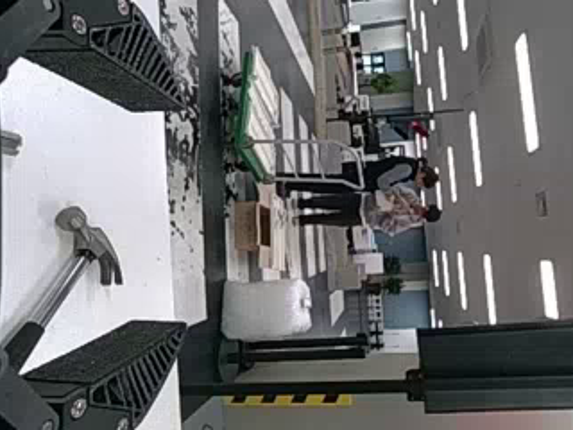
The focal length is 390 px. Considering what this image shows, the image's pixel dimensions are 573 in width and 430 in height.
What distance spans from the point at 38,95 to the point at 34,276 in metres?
0.176

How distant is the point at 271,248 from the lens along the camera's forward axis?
3012mm

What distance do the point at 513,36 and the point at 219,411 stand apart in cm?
494.4

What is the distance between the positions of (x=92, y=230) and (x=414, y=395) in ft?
4.629

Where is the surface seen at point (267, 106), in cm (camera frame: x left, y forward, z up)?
(14.2, 315.6, 87.2)

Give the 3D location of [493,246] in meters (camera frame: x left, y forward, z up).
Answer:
(-3.221, 5.747, -0.490)

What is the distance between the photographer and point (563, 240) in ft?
11.086

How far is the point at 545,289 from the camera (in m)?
3.741

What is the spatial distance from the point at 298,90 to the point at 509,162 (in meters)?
3.011

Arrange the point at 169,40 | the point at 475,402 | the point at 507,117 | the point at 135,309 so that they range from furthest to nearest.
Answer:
the point at 507,117
the point at 169,40
the point at 475,402
the point at 135,309

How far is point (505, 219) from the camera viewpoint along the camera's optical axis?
5.074m

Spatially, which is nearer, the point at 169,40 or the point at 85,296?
the point at 85,296

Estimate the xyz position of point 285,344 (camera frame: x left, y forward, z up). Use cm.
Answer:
(-0.1, 276.2, -91.7)

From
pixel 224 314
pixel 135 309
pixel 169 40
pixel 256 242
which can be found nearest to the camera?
pixel 135 309

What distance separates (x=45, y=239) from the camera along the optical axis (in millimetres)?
398

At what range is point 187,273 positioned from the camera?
2152mm

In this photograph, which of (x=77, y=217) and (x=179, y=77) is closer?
(x=77, y=217)

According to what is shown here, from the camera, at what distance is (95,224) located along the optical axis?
46.4 centimetres

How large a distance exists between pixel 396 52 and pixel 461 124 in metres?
3.940

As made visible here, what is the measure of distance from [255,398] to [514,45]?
182.43 inches

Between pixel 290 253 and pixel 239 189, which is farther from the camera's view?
pixel 290 253

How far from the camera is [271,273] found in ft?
10.779

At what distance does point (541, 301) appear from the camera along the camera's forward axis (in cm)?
397.4
